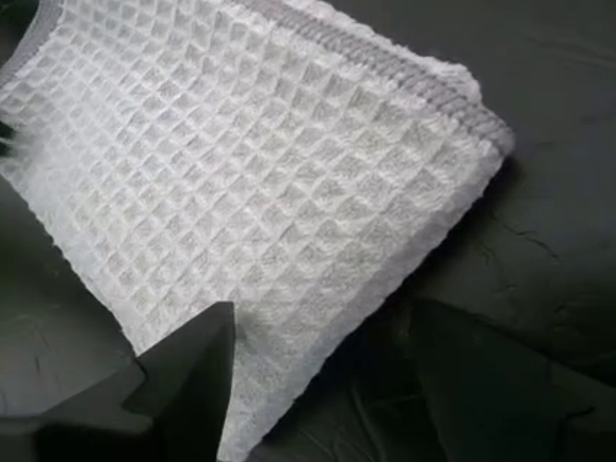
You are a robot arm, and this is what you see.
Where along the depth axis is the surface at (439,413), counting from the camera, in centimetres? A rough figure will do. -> Approximately 9 centimetres
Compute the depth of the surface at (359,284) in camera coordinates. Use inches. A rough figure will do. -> Approximately 4 inches
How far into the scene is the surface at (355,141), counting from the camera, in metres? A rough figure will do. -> Approximately 0.12 metres
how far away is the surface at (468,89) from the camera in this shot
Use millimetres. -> Approximately 111 millimetres
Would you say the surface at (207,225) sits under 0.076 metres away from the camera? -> No
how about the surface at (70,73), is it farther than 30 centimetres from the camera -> No
